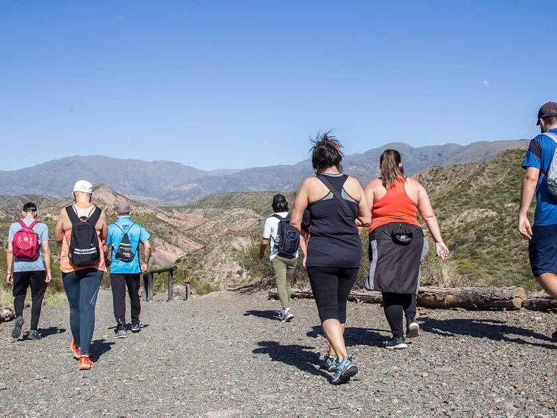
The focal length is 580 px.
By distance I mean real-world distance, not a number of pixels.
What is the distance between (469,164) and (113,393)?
53.6 meters

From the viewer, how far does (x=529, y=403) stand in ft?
13.1

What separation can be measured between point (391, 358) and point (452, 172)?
52.9m

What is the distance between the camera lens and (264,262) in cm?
1413

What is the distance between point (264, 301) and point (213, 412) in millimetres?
7560

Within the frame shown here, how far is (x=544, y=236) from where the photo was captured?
552 centimetres

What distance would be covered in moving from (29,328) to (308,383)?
19.9 ft

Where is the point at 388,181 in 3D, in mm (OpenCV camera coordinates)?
(1095, -275, 5714)

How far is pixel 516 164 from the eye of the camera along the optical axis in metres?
47.2

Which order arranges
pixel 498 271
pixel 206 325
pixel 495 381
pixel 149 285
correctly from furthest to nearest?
pixel 498 271 → pixel 149 285 → pixel 206 325 → pixel 495 381

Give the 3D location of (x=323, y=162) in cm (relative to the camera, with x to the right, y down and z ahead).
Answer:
(39, -40, 496)

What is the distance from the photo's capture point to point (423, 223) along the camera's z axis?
35.6m

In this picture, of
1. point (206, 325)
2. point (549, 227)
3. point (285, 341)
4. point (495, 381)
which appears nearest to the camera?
point (495, 381)

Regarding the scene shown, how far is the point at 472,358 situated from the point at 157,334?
4.59m

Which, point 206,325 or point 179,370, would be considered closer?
point 179,370

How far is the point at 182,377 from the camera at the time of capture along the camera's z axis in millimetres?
5446

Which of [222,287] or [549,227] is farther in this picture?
[222,287]

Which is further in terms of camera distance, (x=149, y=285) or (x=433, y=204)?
(x=433, y=204)

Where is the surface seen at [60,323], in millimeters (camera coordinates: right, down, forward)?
(-3827, 2011, 10112)

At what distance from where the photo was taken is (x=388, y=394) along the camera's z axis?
173 inches

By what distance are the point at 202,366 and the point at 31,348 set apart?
305 centimetres

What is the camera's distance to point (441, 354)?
5.60m

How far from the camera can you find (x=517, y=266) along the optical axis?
83.8ft
